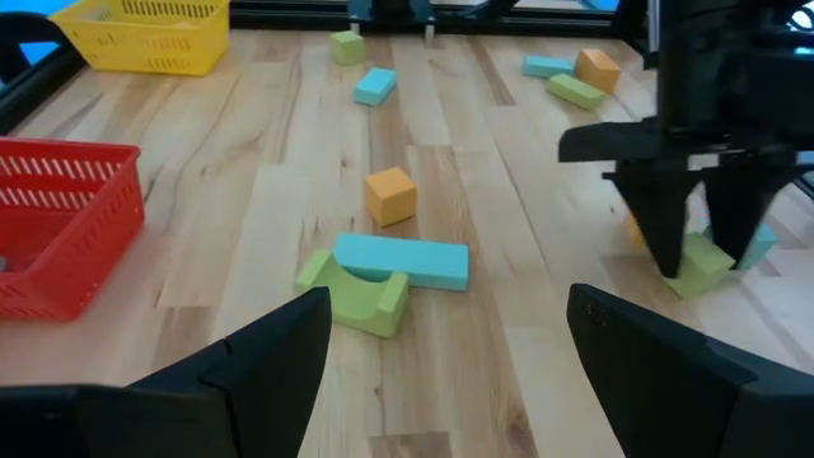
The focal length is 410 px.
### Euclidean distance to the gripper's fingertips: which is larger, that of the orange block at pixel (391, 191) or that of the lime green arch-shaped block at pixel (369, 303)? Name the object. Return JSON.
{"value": "orange block"}

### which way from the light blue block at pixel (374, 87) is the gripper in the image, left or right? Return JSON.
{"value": "right"}

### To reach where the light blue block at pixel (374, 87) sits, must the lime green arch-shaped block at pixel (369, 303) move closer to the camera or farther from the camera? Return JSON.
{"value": "farther"}

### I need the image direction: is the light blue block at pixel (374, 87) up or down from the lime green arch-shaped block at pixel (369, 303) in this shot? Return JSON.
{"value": "up"}

